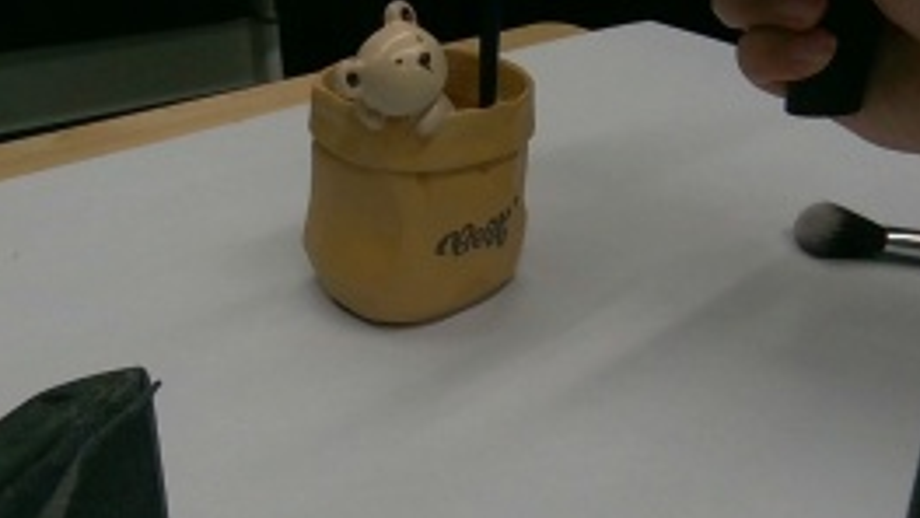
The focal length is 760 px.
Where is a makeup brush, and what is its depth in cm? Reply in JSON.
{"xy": [837, 232], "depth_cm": 32.8}
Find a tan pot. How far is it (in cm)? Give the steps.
Position in the image: (414, 225)
Edges: (311, 179), (521, 190)
Apparent size = sqrt((521 - 311)^2 + (190 - 179)^2) = 210 px
Physical size ≈ 7.4 cm
Distance = focal length * physical size / apparent size = 760 * 7.4 / 210 = 26.8 cm
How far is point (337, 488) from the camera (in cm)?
21.7
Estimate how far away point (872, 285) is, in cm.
32.2
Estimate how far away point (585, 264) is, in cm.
32.3
